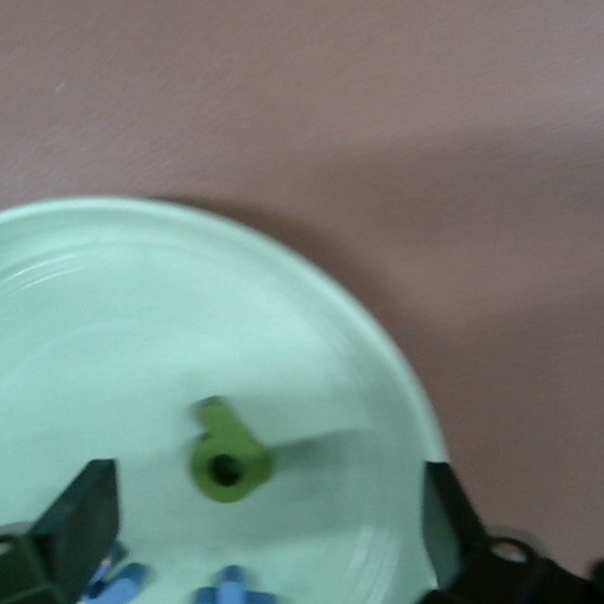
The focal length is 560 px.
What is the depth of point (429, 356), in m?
0.182
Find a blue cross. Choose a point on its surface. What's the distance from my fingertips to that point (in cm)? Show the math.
Where the fingertips would meet: pixel (269, 496), depth ~ 16.4 cm
Blue cross: pixel (228, 603), depth ~ 19.0 cm
Ahead = object depth - fingertip depth = 19.0 - 16.4 = 2.6 cm
Right of the fingertips ~ -1.6 cm
Down from the fingertips ~ 4.7 cm
Total distance = sqrt(ahead**2 + right**2 + down**2) = sqrt(2.6**2 + (-1.6)**2 + 4.7**2) = 5.6 cm
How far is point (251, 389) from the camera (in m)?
0.180
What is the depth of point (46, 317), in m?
0.179
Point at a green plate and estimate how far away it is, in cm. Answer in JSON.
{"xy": [56, 336], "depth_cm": 18.0}
